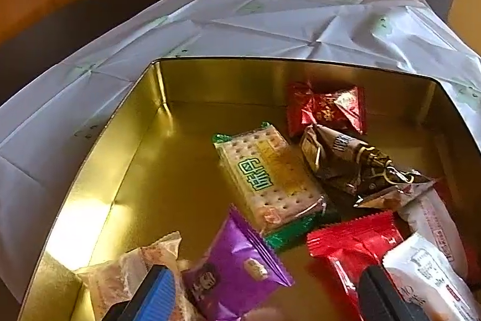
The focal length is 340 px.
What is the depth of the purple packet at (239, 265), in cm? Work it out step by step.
Real span ≈ 5.2 cm
Edge pixels: (197, 306), (265, 241)
Apparent span = √((265 − 197)² + (306 − 241)²) = 94 px
Depth = focal length × real span ÷ apparent span = 340 × 5.2 ÷ 94 = 18.8 cm
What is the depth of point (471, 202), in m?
0.221
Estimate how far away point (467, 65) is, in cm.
40.4
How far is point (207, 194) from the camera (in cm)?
25.4
